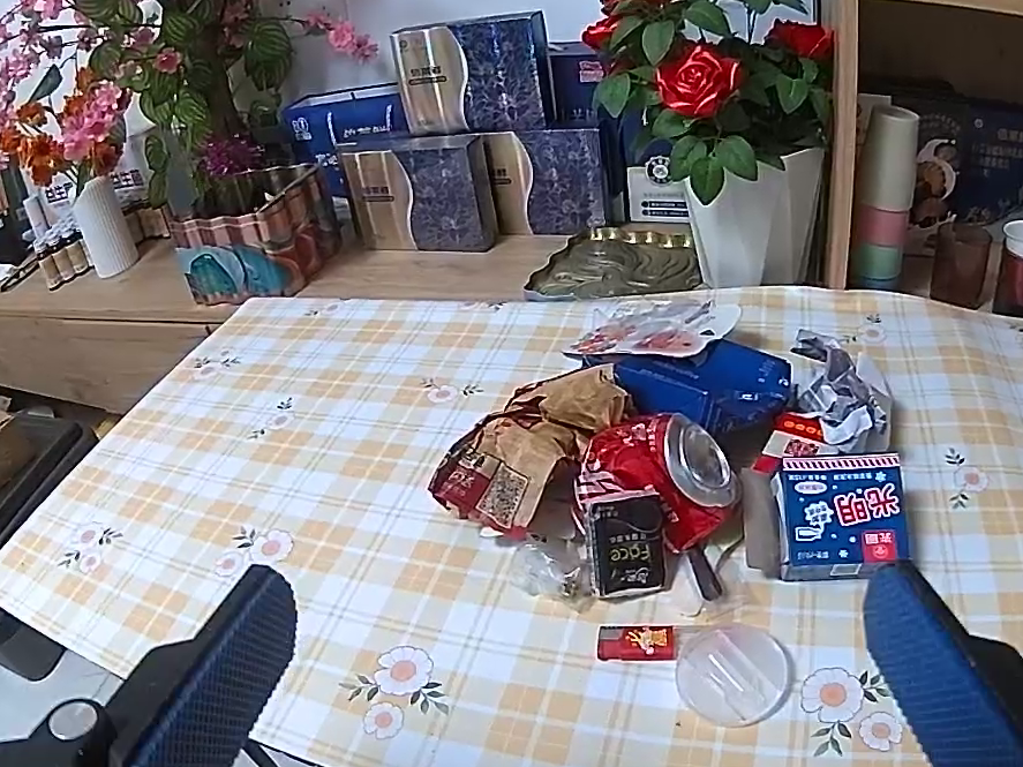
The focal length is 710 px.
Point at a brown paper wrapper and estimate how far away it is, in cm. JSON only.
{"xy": [518, 450], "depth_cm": 47.9}
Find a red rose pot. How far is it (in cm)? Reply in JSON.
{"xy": [720, 98], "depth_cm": 59.9}
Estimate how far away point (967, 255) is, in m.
0.741
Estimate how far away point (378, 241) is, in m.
1.065
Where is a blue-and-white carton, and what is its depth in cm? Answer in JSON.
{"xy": [841, 519], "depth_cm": 43.6}
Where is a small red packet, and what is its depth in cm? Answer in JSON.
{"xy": [637, 643], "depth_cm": 41.7}
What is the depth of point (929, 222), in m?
0.855
